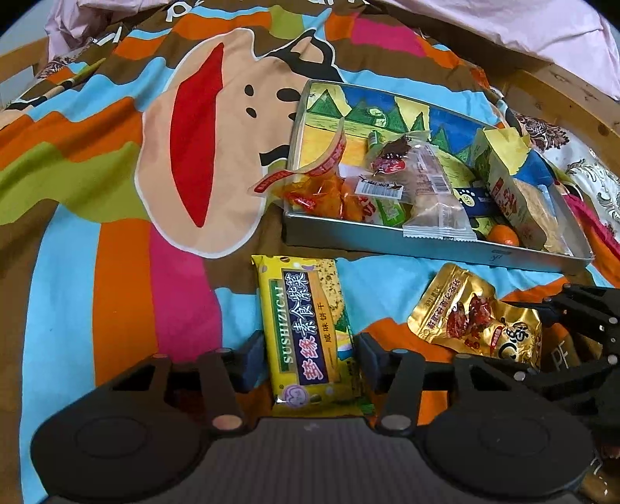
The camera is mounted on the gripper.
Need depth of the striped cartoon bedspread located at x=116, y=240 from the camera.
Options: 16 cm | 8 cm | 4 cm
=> 16 cm
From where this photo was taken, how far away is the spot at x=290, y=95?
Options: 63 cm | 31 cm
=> 31 cm
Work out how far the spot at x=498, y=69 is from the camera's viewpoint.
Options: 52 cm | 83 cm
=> 52 cm
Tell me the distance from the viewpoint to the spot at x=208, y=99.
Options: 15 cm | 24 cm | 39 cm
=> 24 cm
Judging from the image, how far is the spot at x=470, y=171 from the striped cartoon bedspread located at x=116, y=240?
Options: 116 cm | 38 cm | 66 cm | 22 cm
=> 38 cm
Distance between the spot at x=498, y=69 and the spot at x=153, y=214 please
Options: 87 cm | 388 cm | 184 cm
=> 87 cm
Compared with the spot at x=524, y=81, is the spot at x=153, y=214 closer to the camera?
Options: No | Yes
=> Yes
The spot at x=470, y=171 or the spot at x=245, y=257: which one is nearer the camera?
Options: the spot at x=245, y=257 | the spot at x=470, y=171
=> the spot at x=245, y=257
